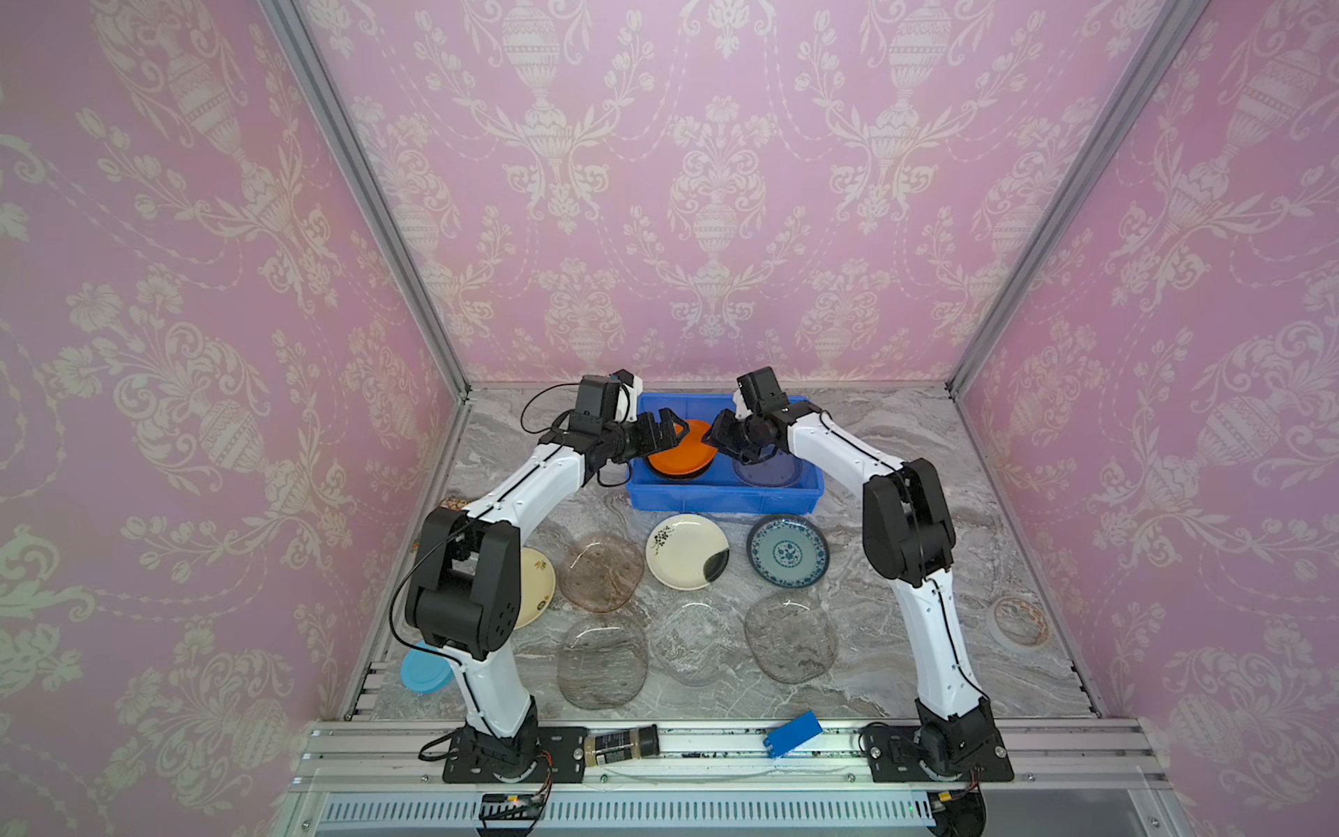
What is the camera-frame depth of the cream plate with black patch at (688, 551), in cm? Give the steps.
True span ~ 15.7 cm
Edges: (646, 551), (731, 551)
Apparent span = 731 - 646 = 85 px
Focal length ~ 520 px
Depth = focal length * true span / apparent span = 520 * 15.7 / 85 = 96.0 cm
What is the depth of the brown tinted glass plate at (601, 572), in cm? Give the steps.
True span ~ 14.5 cm
Edges: (572, 602), (630, 543)
Apparent span = sqrt((630 - 572)**2 + (602 - 543)**2) = 83 px
Depth = focal length * true span / apparent span = 520 * 14.5 / 83 = 90.8 cm
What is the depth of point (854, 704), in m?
0.803
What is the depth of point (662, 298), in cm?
108.3
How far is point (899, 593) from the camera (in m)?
0.643
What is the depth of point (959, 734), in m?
0.645
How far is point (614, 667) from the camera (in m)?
0.837
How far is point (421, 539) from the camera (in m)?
0.502
